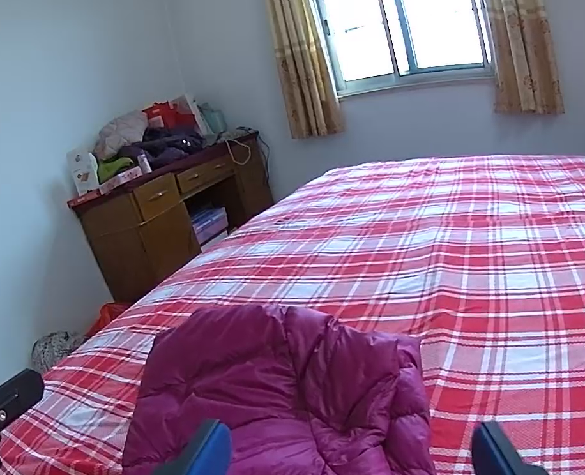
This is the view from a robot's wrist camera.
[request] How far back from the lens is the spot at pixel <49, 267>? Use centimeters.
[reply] 183.3 cm from the camera.
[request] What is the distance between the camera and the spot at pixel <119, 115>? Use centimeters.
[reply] That's 225.0 cm.
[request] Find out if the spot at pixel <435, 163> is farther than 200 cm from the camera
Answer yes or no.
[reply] no
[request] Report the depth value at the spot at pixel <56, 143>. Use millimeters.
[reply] Roughly 1894 mm from the viewpoint.
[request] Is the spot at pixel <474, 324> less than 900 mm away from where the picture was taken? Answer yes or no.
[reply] yes
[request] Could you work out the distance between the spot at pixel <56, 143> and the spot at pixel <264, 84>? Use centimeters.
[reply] Estimated: 132.5 cm.
